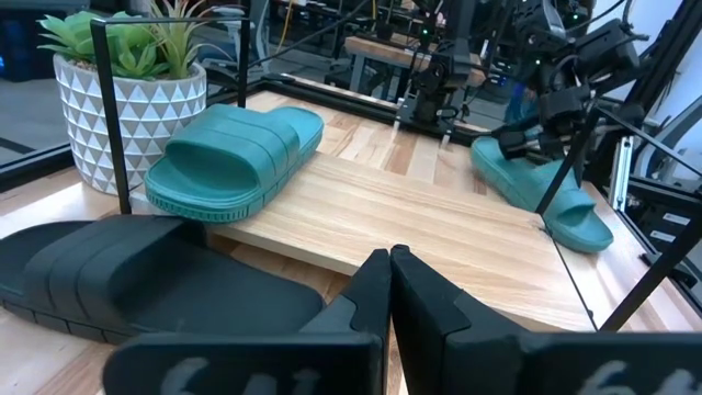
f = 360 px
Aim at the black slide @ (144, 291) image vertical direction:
down
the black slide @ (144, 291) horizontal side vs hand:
left
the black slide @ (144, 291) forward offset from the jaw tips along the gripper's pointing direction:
4 inches
